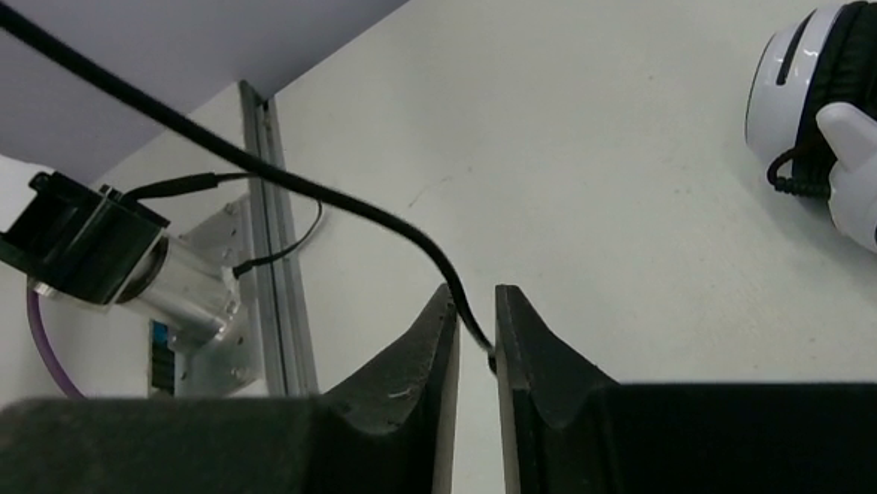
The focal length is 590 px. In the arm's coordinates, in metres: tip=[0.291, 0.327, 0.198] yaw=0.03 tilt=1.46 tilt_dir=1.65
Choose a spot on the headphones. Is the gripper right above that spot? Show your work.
Headphones: at (856, 144)
Going straight down, the gripper lands at: (655, 453)
Offset right in the picture ≈ 0.123 m
Offset up in the picture ≈ 0.096 m
Picture right, in the arm's axes = (cos(yaw), sin(yaw)) = (cos(0.03), sin(0.03)) = (1.000, 0.030)
Picture up, in the arm's axes = (-sin(yaw), cos(yaw)) = (-0.030, 1.000)
Move = offset right × picture right + offset up × picture up = 0.123 × (1.000, 0.030) + 0.096 × (-0.030, 1.000) = (0.120, 0.100) m
New position = tip + move = (0.291, 0.327) + (0.120, 0.100) = (0.411, 0.427) m
Distance to move = √(0.120² + 0.100²) = 0.156 m
Lined up (within 0.02 m)? 0.156 ≥ 0.02, so no
